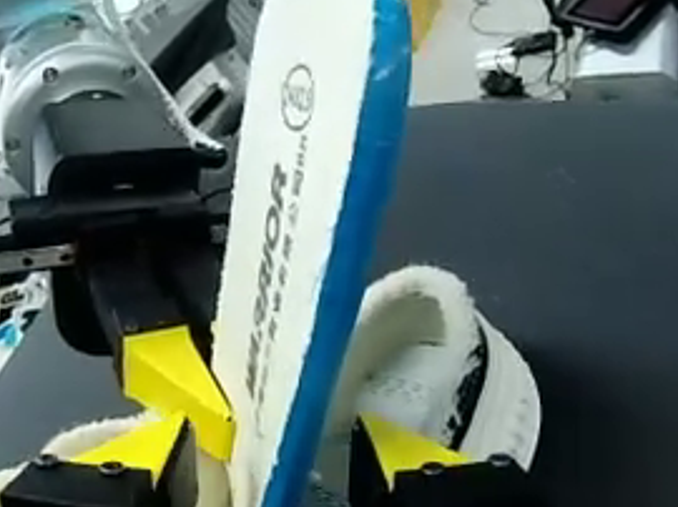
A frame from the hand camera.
* **the spot at (149, 254) or the spot at (262, 254) in front:** the spot at (262, 254)
* **the spot at (43, 16) distance from lens:** 0.258 meters
* **the spot at (621, 179) z distance from camera:** 0.199 meters
* **camera-to-spot at (21, 51) distance:** 0.244 meters
* **the spot at (257, 437) depth:** 0.108 meters
* **distance between the spot at (621, 179) and the spot at (43, 16):** 0.319 meters
* **the spot at (305, 282) z distance from camera:** 0.087 meters
